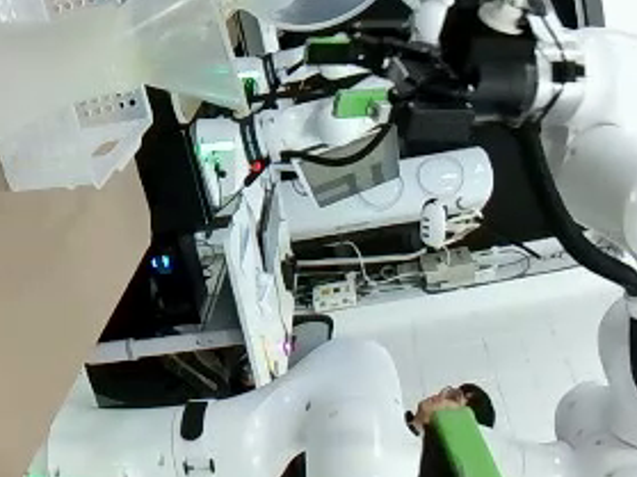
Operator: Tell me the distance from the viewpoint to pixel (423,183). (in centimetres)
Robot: 340.3 centimetres.
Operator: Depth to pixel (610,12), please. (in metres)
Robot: 4.171 metres.
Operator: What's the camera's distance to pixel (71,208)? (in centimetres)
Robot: 73.2 centimetres.
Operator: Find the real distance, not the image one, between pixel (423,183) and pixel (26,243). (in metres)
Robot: 2.872 metres.
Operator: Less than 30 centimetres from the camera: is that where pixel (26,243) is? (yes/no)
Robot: No.
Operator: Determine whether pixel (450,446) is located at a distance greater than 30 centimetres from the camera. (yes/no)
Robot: No.
